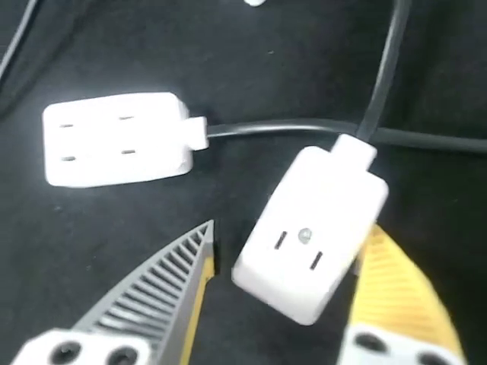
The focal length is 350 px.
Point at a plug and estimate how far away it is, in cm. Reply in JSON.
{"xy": [322, 211], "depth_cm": 10.2}
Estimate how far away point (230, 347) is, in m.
0.12
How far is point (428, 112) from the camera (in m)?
0.11
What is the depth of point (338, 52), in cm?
11.9
